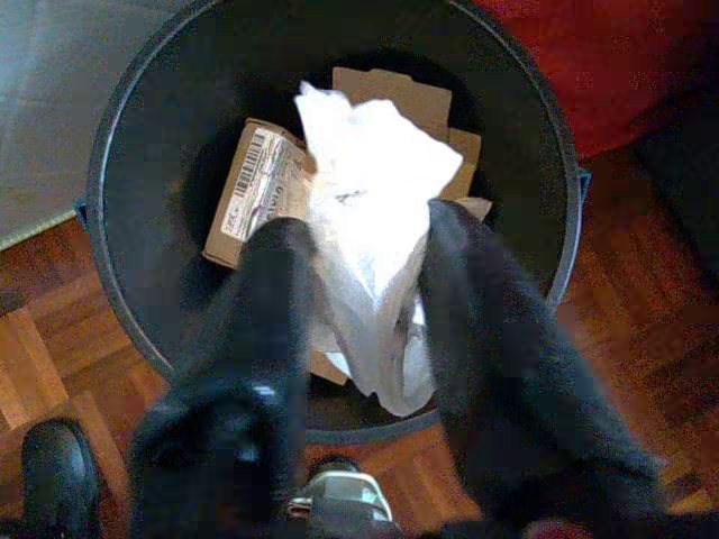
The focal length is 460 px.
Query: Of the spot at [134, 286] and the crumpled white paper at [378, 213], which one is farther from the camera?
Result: The spot at [134, 286].
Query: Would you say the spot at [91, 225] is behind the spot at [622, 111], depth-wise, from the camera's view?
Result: No.
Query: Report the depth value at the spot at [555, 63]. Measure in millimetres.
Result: 330 millimetres.
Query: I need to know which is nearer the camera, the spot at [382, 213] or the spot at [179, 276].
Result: The spot at [382, 213].
